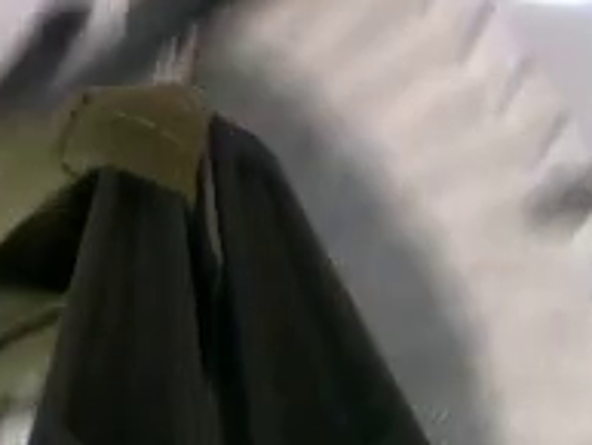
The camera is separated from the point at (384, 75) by 60.6 cm.
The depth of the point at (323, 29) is 60.1 cm.
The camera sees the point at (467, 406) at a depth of 67.1 cm.
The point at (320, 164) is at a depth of 66.0 cm.
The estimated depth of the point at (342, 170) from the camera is 65.8 cm.
